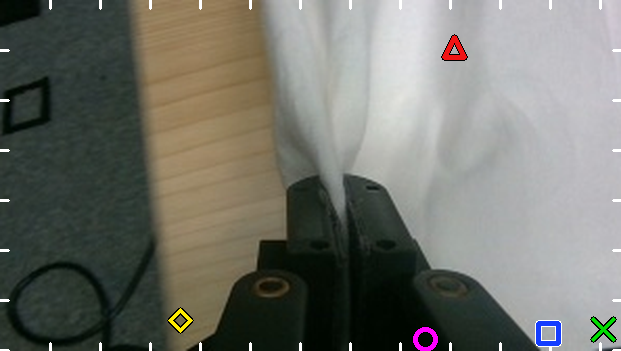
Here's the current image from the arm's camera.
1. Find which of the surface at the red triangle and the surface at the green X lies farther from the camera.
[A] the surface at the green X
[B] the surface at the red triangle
B
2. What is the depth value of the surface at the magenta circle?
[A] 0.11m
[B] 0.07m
B
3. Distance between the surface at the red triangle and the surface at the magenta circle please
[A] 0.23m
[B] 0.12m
B
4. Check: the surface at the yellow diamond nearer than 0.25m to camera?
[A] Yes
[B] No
A
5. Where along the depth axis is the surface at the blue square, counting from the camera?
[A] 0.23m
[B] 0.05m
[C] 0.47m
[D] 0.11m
D
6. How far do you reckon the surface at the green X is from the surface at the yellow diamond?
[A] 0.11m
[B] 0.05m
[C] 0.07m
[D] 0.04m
A
